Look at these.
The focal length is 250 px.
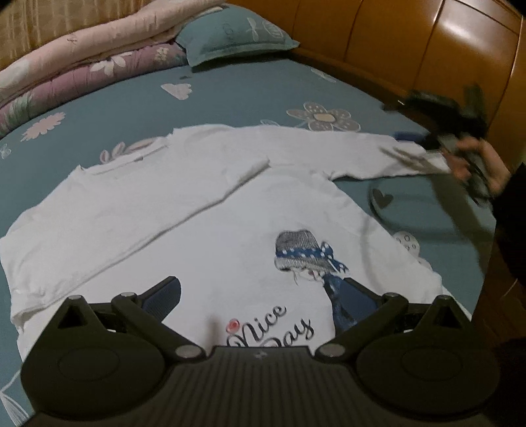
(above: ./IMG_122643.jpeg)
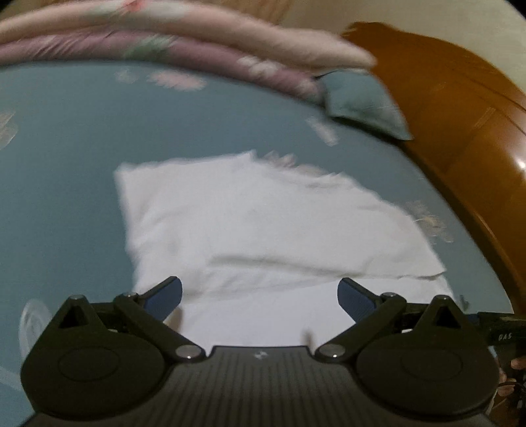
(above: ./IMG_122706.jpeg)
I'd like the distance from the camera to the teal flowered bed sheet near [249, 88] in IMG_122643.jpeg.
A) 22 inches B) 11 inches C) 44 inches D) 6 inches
A)
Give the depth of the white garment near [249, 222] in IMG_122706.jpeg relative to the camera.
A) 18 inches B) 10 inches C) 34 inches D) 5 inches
B)
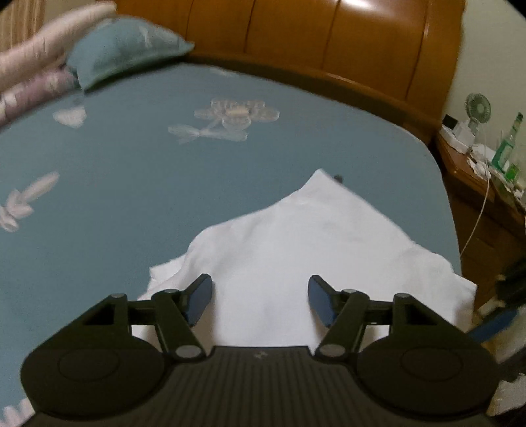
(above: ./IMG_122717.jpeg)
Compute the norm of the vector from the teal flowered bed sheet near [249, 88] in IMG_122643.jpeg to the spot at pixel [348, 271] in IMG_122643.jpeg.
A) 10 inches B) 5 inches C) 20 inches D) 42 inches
C)
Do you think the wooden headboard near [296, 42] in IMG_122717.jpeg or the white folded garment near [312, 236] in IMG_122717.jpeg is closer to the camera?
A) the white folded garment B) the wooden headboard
A)
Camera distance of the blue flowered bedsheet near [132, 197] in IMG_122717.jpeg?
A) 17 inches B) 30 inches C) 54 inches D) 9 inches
D)
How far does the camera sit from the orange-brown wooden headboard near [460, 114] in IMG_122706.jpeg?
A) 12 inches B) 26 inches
B)
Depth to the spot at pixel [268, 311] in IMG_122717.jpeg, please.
6 inches.
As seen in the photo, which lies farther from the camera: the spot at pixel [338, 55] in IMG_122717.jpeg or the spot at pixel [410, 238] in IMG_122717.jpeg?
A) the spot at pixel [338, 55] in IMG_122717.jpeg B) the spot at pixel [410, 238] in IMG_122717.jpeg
A)
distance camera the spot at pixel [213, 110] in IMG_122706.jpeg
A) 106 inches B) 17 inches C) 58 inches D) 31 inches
B)
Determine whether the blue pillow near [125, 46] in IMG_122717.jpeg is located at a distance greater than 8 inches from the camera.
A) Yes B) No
A)
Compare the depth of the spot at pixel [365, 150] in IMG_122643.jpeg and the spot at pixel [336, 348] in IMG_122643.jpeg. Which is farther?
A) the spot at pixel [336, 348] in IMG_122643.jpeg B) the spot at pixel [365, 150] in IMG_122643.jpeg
B)
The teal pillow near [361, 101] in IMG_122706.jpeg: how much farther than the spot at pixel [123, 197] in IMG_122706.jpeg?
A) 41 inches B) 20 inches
B)
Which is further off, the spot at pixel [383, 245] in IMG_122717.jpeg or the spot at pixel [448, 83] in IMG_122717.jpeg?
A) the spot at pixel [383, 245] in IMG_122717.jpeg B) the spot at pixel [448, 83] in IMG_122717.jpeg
B)
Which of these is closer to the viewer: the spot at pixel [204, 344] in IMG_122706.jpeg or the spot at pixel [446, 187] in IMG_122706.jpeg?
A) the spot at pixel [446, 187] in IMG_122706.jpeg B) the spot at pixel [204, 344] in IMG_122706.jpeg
B)
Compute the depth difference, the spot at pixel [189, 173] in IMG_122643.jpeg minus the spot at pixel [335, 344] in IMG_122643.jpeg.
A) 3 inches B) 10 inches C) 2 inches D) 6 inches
B)
